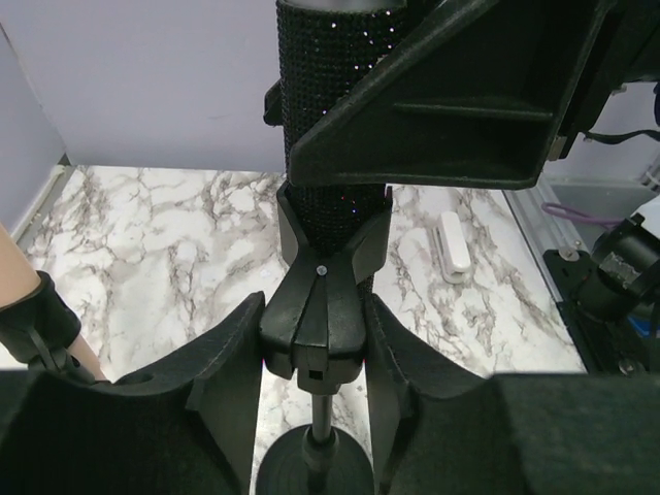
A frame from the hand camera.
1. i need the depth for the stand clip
13.2 centimeters
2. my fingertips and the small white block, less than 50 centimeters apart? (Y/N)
Y
